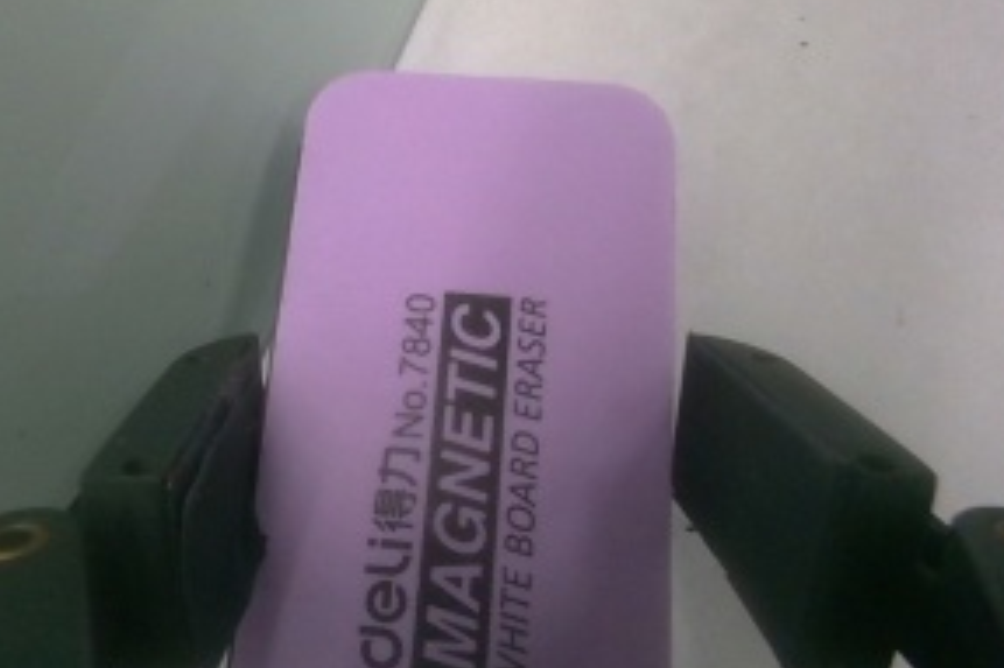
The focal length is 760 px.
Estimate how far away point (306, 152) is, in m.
0.104
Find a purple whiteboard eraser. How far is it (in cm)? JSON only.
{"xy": [456, 638], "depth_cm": 7.8}
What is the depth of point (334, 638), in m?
0.075
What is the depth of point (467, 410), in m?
0.081
